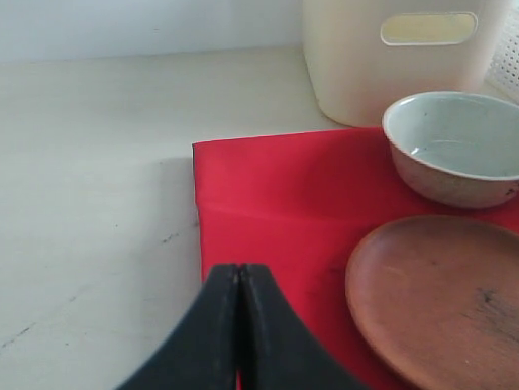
[request] Measure the sideways offset of the plate at (461, 312) from the jaws. Reply in plain English.
[reply] Should be 0.132 metres right.
[request] If the hand keeps moving straight where it points, how far until the fingertips are level with the plate at (461, 312)? Reply in plain English.
[reply] The plate at (461, 312) is 0.148 metres ahead.
